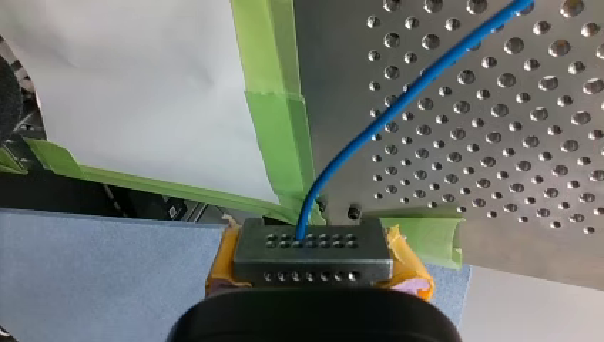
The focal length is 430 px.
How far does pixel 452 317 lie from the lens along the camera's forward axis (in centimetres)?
44.8

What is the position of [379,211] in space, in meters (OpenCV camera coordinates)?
(0.062, 0.023, 0.352)

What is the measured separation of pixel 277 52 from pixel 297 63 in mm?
14

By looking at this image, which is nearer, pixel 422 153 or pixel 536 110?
pixel 536 110

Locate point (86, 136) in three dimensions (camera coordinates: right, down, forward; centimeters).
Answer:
(-21.6, -4.7, 42.7)

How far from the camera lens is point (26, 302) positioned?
1.808ft

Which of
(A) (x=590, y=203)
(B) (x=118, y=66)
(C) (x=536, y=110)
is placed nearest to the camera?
(C) (x=536, y=110)

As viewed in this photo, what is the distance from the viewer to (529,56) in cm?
21.8

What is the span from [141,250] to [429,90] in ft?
1.128

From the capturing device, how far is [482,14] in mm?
211

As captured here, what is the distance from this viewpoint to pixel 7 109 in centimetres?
39.3

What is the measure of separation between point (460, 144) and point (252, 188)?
0.191m

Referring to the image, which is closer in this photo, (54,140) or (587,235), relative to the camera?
(587,235)

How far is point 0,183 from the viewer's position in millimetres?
610

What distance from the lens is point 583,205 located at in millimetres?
278

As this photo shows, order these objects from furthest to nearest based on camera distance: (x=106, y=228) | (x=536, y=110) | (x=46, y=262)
(x=46, y=262) > (x=106, y=228) > (x=536, y=110)

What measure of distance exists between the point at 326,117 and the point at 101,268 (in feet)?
1.125

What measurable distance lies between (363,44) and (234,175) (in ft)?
0.610

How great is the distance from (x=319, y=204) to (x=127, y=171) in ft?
0.705

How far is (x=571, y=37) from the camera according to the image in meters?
0.204

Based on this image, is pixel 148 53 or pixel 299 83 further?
pixel 148 53

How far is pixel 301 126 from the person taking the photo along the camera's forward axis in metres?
0.309

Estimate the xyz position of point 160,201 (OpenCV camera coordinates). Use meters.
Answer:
(-0.308, 0.040, 0.921)
